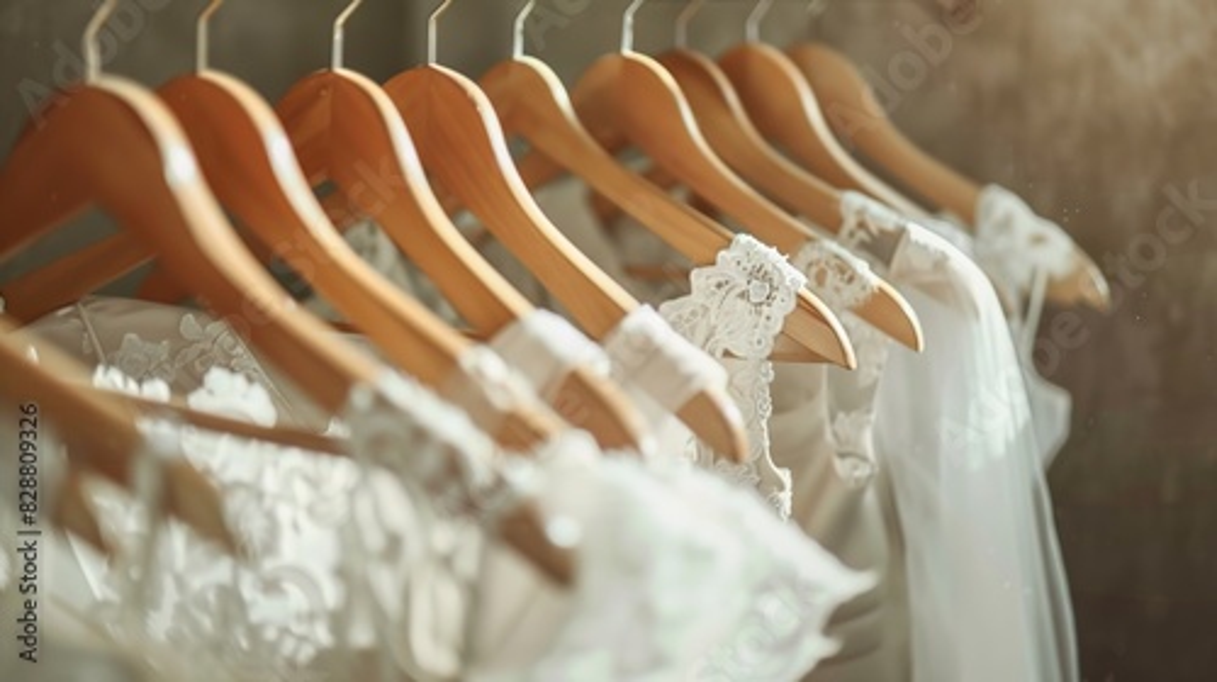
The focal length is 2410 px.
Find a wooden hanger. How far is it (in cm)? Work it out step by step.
Pixel: (913, 159)
Endpoints: (787, 52), (1106, 308)
Size in the image = sqrt((1106 - 787)^2 + (308 - 52)^2) = 409 px
True size ≈ 20.0 cm
Depth = focal length * true size / size in the image = 2410 * 20.0 / 409 = 117.8 cm
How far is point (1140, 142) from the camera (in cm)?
127.1
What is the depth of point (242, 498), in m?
0.770
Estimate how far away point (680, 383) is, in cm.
80.7
